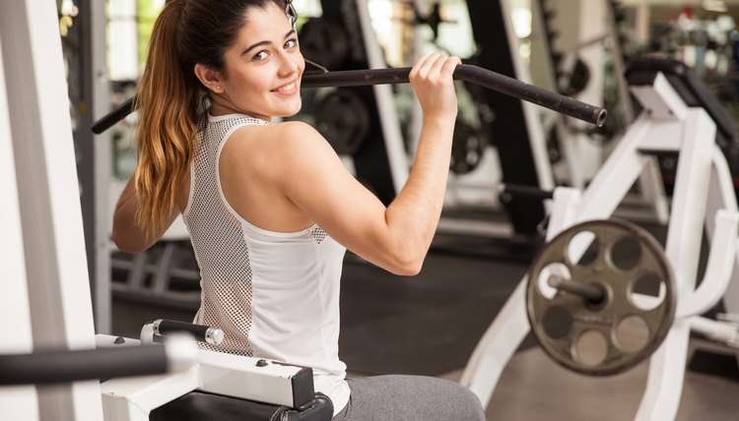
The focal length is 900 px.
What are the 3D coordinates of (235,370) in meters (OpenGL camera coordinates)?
(-0.18, -0.22, -1.21)

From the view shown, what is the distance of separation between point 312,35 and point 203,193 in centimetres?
484

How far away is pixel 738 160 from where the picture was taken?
760cm

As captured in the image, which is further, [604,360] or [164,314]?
[164,314]

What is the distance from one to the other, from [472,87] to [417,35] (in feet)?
2.82

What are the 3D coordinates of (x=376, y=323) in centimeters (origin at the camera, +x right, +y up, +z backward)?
(3, -53, -419)

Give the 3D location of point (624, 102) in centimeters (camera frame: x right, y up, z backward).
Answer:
(222, 94, -782)

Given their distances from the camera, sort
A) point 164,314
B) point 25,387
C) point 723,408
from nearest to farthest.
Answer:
point 25,387, point 723,408, point 164,314

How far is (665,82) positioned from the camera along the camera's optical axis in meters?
2.70

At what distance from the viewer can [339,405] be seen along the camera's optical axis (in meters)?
1.35

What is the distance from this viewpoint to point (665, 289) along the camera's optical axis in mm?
2332

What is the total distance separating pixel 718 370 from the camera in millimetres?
3402

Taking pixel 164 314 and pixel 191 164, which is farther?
pixel 164 314

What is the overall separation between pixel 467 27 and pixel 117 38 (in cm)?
461

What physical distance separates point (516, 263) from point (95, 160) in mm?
3239

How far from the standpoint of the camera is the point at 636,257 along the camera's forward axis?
6.02m

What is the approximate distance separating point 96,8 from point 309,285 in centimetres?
226

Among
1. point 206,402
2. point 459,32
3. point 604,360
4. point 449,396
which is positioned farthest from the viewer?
point 459,32

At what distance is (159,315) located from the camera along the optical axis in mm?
4270

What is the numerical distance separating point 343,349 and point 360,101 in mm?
2685

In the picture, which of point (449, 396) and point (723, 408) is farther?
point (723, 408)

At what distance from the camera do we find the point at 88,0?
3.21 metres

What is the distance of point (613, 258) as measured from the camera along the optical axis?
586cm
